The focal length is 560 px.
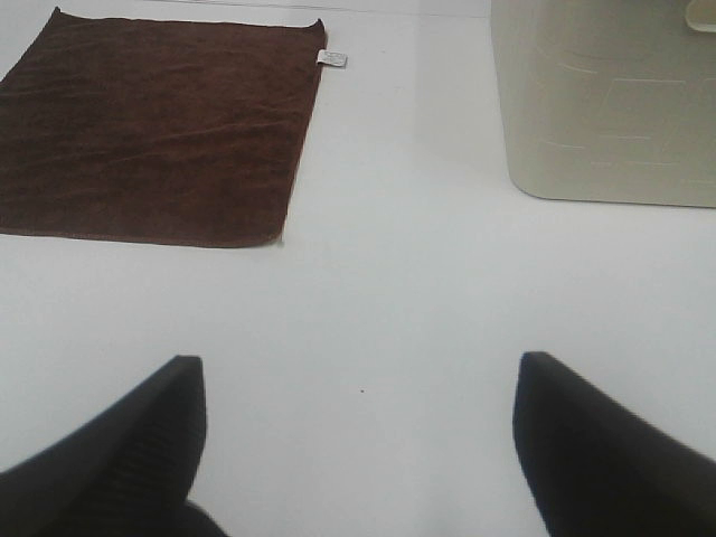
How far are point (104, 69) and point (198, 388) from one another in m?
0.547

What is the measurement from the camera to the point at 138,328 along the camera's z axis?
0.392m

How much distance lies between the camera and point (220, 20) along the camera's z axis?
626 mm

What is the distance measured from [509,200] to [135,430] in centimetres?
41.5

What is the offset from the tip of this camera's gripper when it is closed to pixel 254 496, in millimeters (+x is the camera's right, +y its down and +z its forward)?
(-60, 111, 205)

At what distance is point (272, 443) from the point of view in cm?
34.3

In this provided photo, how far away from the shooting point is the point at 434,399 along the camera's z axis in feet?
1.179

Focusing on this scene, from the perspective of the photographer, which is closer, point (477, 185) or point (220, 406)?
point (220, 406)

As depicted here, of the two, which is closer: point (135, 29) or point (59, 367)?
point (59, 367)

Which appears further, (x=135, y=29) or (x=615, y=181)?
(x=135, y=29)

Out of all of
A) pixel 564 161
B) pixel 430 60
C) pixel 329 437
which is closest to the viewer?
pixel 329 437

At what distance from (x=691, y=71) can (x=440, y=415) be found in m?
0.271

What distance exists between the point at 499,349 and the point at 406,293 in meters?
0.075

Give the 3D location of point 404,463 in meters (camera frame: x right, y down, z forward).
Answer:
(0.028, 0.128, 0.335)

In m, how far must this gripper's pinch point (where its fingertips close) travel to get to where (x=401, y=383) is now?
0.254

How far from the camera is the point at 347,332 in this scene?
389 millimetres

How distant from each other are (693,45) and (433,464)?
0.985 ft

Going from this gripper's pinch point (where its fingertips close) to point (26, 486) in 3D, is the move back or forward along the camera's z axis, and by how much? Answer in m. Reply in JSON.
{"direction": "back", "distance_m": 0.049}

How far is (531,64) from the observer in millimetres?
396

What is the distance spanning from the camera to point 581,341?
0.384m

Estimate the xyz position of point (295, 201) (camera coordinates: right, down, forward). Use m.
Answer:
(-0.052, -0.039, 0.464)

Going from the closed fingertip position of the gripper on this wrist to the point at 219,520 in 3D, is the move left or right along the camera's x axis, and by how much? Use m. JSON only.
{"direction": "left", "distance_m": 0.078}

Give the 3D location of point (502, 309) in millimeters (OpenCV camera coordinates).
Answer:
(103, 43, 400)

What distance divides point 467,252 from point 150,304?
0.238 meters

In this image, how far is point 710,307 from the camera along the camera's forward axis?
401 mm

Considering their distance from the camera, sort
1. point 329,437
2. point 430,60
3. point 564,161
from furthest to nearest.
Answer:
1. point 430,60
2. point 564,161
3. point 329,437

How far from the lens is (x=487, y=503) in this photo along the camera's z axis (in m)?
0.321
